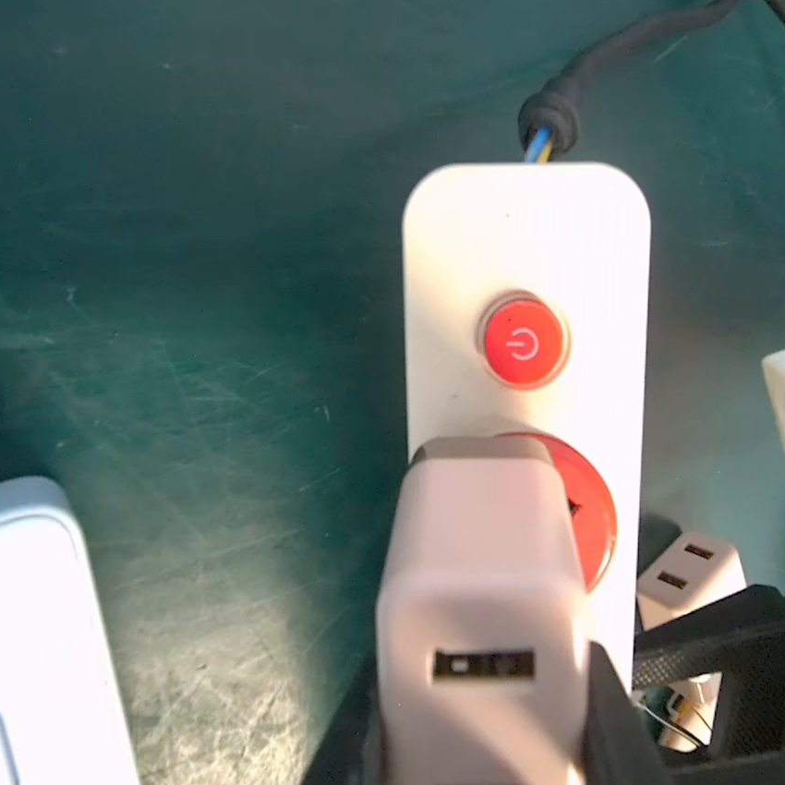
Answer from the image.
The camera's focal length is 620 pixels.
1. Picture-wise, does getting the red power button to the adapter require moving it down or up?
down
2. Judging by depth from the camera, is the red power button farther or closer than the adapter?
farther
3. Does the red power button come in narrower than 30 mm?
yes
4. In which horizontal direction must the red power button be translated to be centred in the frame?
left
